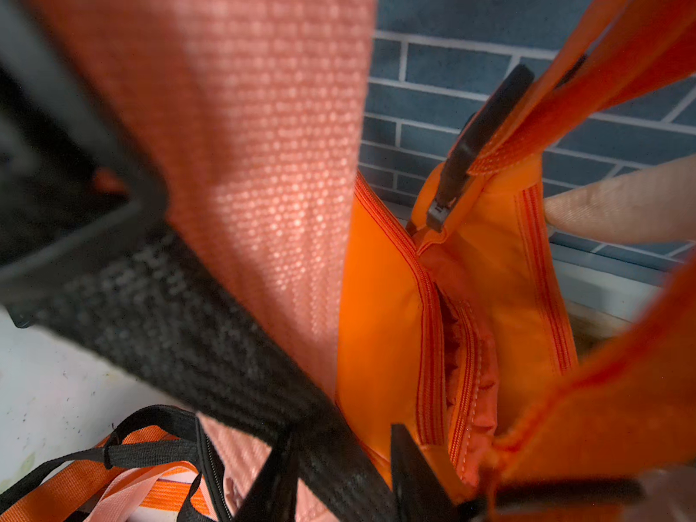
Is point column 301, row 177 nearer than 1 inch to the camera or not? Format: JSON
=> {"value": false}
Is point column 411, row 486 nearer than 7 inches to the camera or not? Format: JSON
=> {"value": true}
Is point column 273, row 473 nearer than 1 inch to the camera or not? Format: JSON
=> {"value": false}
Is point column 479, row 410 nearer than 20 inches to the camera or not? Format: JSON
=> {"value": true}
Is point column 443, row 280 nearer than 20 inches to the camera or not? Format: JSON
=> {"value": true}
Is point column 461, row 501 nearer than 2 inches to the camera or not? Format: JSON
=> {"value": false}
